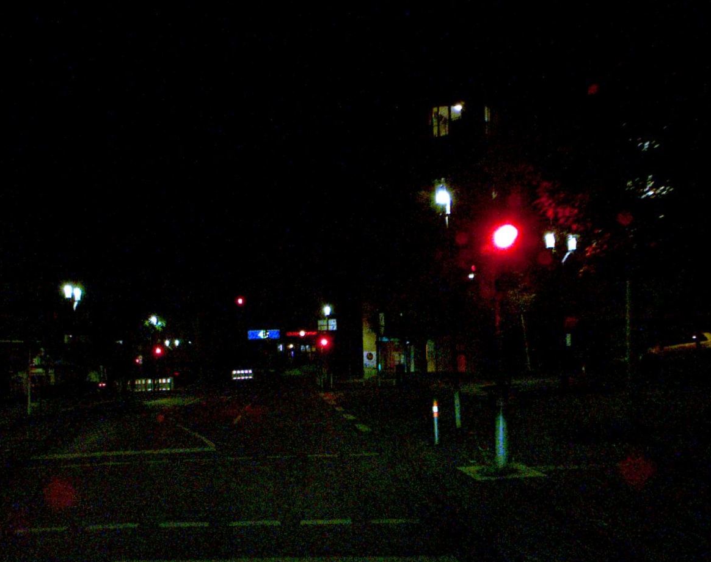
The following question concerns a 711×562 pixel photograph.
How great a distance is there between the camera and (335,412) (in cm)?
1851

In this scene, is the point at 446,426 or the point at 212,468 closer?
the point at 212,468

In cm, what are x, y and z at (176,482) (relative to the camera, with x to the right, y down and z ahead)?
(-238, 264, 741)

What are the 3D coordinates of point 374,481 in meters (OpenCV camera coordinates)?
(0.24, 2.57, 7.51)

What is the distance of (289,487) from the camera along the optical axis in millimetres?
7073

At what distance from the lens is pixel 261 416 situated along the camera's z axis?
17746 mm

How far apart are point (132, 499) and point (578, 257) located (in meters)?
5.51

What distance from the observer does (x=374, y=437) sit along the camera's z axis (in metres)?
11.8

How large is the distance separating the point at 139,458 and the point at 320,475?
3.71 m

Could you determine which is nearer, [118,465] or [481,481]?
[481,481]

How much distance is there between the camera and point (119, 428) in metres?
15.2

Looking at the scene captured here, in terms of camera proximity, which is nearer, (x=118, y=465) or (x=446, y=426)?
(x=118, y=465)

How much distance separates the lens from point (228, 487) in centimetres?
707

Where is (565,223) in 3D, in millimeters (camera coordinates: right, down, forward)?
(1962, -509, 6119)

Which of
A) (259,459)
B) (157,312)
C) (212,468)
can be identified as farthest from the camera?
(157,312)

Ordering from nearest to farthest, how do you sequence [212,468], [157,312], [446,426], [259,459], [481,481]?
[481,481]
[212,468]
[259,459]
[446,426]
[157,312]

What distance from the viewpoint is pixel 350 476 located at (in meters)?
7.82

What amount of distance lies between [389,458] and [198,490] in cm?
349

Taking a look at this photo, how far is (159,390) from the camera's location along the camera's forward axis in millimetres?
40427

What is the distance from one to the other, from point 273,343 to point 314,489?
185ft

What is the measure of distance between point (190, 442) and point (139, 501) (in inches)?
226

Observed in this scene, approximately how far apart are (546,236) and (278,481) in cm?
443

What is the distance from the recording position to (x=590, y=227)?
241 inches
